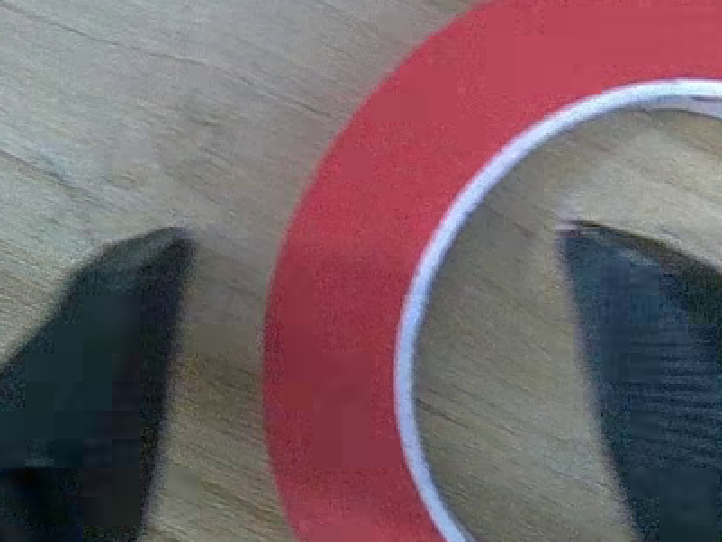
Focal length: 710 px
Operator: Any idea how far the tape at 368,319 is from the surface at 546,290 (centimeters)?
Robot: Straight line: 3.0 cm.
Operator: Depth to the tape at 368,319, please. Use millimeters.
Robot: I'd say 97 mm.
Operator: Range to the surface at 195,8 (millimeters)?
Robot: I'd estimate 102 mm.
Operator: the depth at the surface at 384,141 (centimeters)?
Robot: Looks like 9.6 cm.
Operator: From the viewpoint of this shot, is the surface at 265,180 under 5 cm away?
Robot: No.
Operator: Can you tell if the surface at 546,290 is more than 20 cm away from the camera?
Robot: No.
